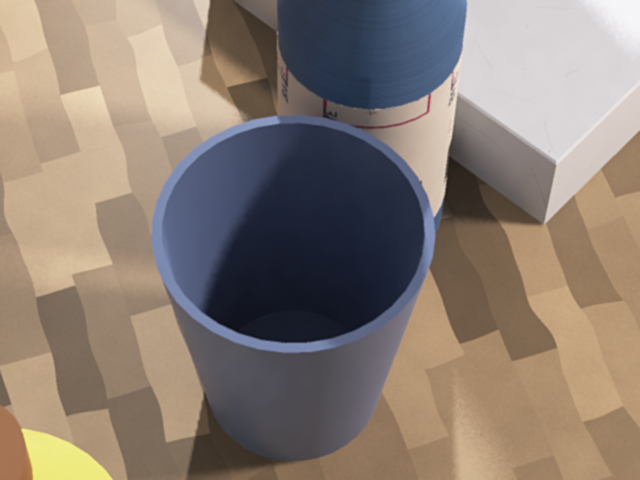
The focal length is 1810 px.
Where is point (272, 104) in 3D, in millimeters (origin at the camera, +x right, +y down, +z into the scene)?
(-18, -50, 669)

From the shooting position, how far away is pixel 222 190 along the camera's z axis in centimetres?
55.9

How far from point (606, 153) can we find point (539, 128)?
0.139ft

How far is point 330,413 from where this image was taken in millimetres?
555

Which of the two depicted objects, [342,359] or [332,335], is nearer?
[342,359]

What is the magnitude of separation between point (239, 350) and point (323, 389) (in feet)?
0.117

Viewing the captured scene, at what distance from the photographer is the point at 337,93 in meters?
0.547

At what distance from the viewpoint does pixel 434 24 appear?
537 millimetres

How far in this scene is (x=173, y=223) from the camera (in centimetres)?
54.0

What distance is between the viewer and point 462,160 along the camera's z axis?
2.139ft

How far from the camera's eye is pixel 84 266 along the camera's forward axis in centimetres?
63.0

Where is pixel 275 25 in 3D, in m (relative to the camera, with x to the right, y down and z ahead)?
(-0.017, -0.081, 0.685)

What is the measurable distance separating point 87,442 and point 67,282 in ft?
0.205

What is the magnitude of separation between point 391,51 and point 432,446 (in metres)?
0.138

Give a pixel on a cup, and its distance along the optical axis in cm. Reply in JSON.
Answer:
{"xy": [293, 273], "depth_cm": 60.2}

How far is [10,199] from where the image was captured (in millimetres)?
645

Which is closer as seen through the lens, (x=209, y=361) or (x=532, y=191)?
(x=209, y=361)

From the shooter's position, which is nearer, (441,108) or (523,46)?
(441,108)
